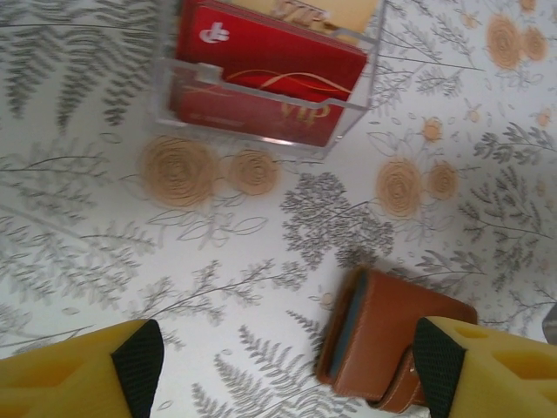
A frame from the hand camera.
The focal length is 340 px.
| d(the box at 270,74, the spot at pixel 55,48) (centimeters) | 10 |
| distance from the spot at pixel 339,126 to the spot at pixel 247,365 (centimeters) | 14 |
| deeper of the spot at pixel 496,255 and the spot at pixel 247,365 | spot at pixel 496,255 |
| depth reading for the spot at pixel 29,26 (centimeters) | 15 |
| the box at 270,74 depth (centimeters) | 16 |
